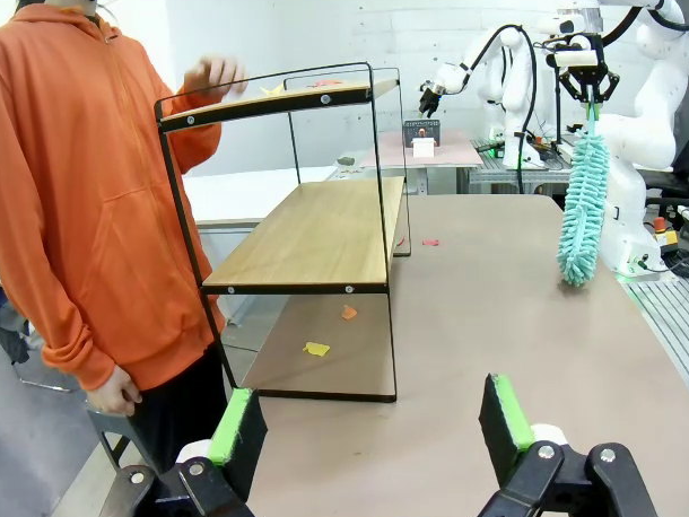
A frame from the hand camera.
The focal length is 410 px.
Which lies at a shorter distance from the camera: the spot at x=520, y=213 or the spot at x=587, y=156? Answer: the spot at x=587, y=156
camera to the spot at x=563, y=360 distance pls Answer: approx. 18.7 in
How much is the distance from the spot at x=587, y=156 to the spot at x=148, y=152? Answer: approx. 29.0 in
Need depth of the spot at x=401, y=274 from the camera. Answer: approx. 29.1 in
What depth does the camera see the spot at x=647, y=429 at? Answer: approx. 13.5 in
